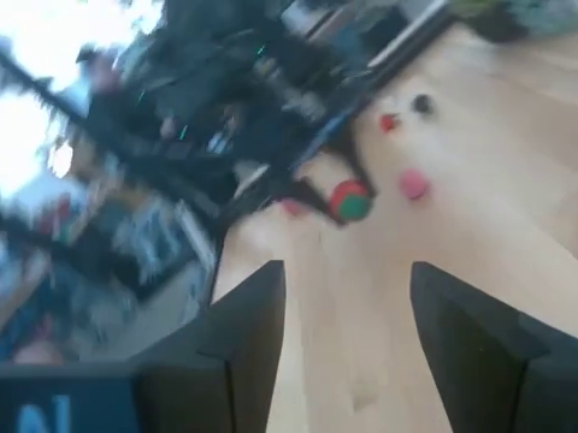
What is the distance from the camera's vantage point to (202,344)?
0.06 m

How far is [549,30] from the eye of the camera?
394mm

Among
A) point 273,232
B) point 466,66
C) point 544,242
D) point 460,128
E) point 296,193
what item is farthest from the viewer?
point 273,232

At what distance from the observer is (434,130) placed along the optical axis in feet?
1.49

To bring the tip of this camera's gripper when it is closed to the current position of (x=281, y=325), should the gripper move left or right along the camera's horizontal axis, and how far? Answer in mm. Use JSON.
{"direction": "left", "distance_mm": 21}

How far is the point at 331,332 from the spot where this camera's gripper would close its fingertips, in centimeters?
26.8

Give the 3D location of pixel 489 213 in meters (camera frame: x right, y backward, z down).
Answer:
(0.162, -0.304, -0.003)

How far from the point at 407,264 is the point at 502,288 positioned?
0.10 m

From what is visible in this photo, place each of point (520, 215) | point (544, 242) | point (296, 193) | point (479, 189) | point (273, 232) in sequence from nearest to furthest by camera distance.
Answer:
point (544, 242) < point (520, 215) < point (479, 189) < point (296, 193) < point (273, 232)

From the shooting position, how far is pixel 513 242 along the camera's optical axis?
26.9cm

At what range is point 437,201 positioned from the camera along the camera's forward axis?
0.36 metres

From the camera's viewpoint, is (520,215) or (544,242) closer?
(544,242)

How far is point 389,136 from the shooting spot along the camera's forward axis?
0.54 meters

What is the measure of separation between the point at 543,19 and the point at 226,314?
1.606ft

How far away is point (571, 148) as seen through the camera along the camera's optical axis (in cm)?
28.1

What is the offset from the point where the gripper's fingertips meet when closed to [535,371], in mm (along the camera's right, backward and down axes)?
(19, 51, 6)

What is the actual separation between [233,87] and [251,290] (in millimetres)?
279

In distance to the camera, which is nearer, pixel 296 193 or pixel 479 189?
pixel 479 189

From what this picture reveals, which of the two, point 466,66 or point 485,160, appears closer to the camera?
point 485,160

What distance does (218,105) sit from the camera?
0.33 m

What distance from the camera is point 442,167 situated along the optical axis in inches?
15.45

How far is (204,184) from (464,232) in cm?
58.3

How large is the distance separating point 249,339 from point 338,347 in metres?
0.29

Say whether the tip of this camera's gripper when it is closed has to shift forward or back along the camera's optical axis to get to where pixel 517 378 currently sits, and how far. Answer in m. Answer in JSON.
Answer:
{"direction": "back", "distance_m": 0.046}

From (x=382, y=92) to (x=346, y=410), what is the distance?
53.4cm

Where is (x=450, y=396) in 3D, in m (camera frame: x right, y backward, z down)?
(0.038, -0.088, 0.042)

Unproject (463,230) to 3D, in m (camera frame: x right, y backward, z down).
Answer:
(0.145, -0.315, 0.011)
